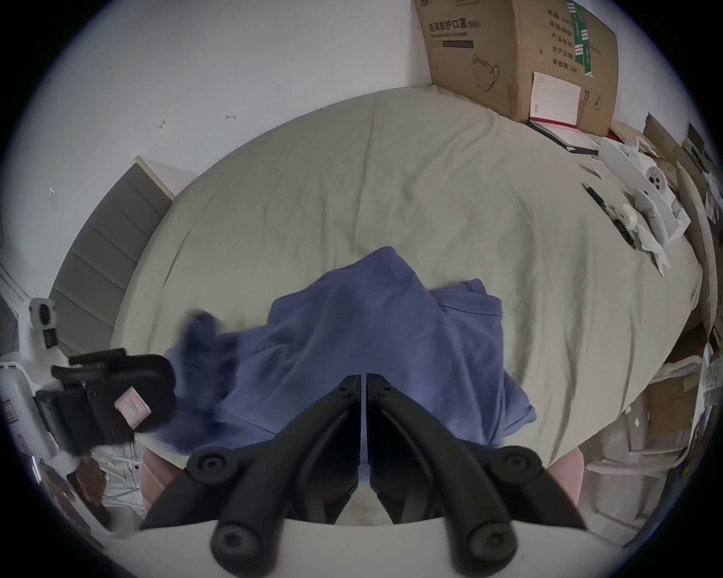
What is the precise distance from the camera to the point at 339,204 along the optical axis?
11.64 inches

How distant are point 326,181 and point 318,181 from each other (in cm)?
2.0

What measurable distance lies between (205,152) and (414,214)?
117.3 centimetres

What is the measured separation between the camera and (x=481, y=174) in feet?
0.848

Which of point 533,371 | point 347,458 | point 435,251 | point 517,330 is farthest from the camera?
point 435,251

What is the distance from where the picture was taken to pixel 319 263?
250 mm

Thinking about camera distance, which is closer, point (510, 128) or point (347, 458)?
point (347, 458)

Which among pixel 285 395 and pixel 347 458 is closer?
pixel 347 458

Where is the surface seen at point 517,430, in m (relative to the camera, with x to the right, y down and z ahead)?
(0.126, 0.113, 0.116)

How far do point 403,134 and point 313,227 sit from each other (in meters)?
0.298

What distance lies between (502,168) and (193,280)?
57.4cm

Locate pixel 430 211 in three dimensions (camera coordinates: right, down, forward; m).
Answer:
(0.086, -0.096, 0.245)

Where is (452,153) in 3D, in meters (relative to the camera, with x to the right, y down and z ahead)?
(0.156, -0.233, 0.297)

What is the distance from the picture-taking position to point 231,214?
0.394 meters

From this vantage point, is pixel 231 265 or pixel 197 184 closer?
pixel 231 265

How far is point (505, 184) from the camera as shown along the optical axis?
0.239 meters

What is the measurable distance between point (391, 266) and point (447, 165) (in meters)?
0.217

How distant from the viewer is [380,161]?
0.329 meters

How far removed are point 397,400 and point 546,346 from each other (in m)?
0.163

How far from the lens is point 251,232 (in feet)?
1.078

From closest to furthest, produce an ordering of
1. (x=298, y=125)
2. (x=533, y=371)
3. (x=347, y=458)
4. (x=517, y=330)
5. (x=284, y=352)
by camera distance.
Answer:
1. (x=347, y=458)
2. (x=533, y=371)
3. (x=517, y=330)
4. (x=284, y=352)
5. (x=298, y=125)

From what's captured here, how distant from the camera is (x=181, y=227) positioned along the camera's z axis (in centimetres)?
49.8

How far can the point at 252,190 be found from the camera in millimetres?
418
